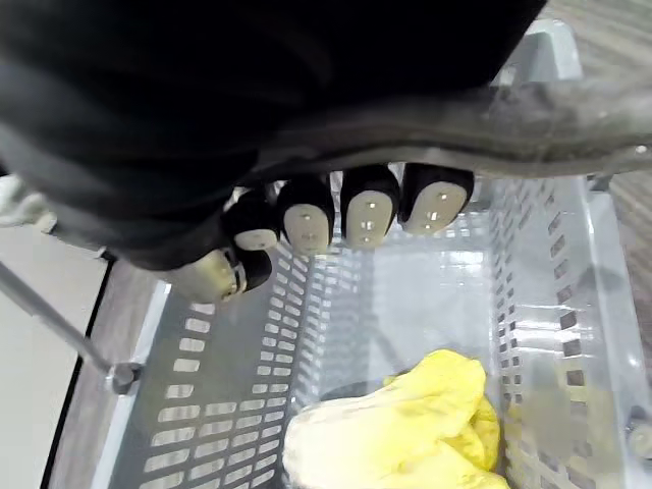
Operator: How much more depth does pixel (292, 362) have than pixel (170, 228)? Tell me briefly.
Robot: The range offset of pixel (292, 362) beyond pixel (170, 228) is 26.9 cm.
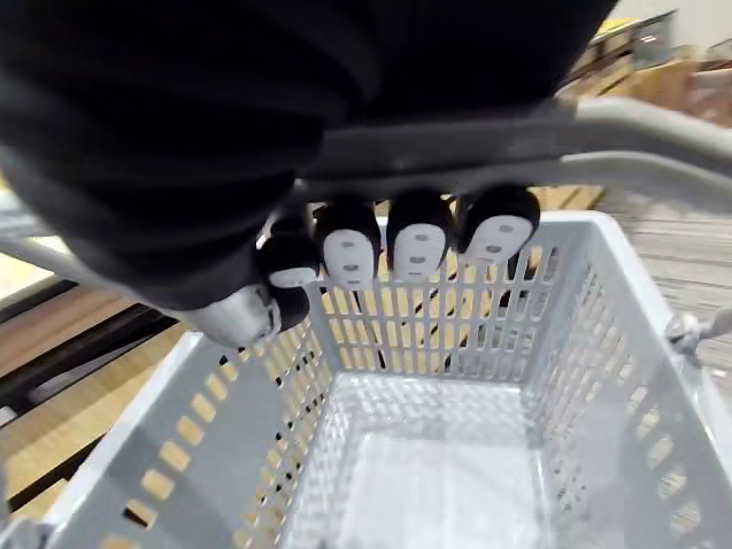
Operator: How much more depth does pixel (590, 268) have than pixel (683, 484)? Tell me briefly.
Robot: The range offset of pixel (590, 268) beyond pixel (683, 484) is 11.5 cm.
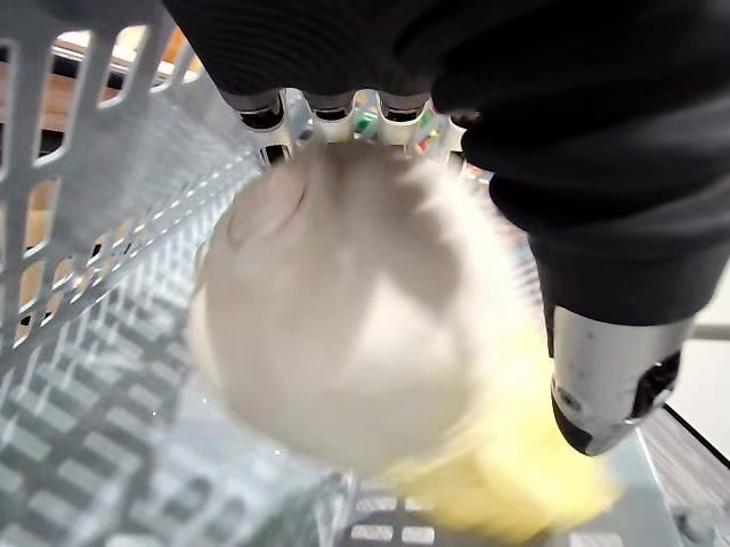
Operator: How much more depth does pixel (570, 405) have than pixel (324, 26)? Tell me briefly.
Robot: The range offset of pixel (570, 405) beyond pixel (324, 26) is 2.9 cm.
